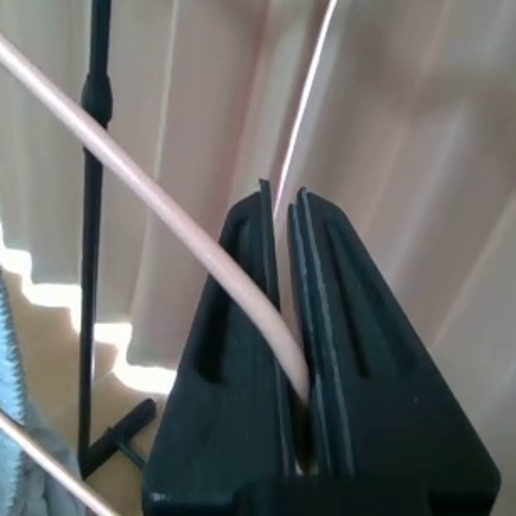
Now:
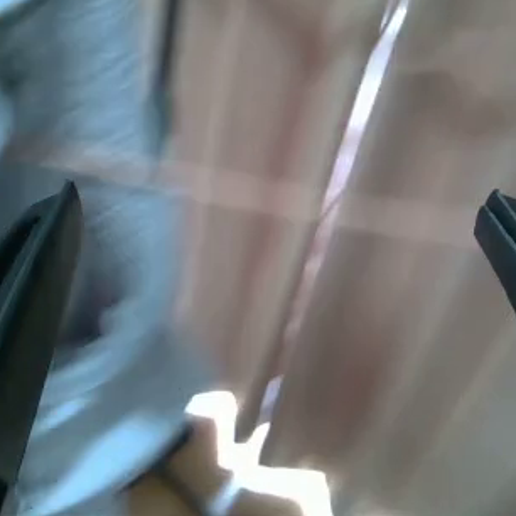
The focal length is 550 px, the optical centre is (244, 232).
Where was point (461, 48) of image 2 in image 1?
[403, 22]
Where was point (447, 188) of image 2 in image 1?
[394, 163]
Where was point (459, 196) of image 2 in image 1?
[405, 172]
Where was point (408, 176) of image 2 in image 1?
[356, 152]
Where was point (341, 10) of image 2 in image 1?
out of view
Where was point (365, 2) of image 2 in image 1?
out of view
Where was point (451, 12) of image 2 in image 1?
out of view
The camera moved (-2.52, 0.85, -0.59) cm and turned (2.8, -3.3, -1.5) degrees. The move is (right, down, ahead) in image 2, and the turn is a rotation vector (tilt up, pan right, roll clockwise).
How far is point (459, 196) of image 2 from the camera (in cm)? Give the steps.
Match in image 1: (405, 172)
Lens distortion: small
With the camera's turn undone = (405, 172) rotated by (-2.8, 3.3, 1.5) degrees = (440, 203)
Disparity in x = 440 - 459 = -19 px
Pixels from centre = 440 - 244 = 196 px
Depth = (focal length * move right - pixels from centre * move ahead) / disparity = (550 * (-2.52) - 196 * (-0.59)) / (-19) = (-1386 - (-115.64)) / (-19) = -1270.36 / (-19) = 66.9 cm
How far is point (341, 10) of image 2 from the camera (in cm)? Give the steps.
Match in image 1: out of view, so can't triangulate
Depth ~ 64.0 cm
